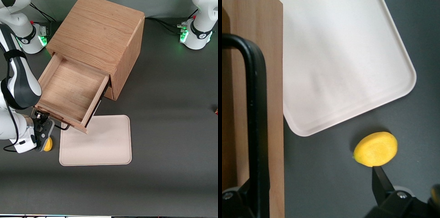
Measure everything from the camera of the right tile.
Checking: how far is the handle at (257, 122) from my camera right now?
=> Roughly 10.5 cm from the viewpoint.
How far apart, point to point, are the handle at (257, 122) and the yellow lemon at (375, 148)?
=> Roughly 25.7 cm.
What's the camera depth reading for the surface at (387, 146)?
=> Its depth is about 31.6 cm.
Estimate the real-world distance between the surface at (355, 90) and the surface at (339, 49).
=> About 8.7 cm.
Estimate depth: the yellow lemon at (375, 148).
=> It's roughly 31.9 cm from the lens.
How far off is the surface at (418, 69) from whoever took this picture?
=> I'd estimate 32.2 cm.
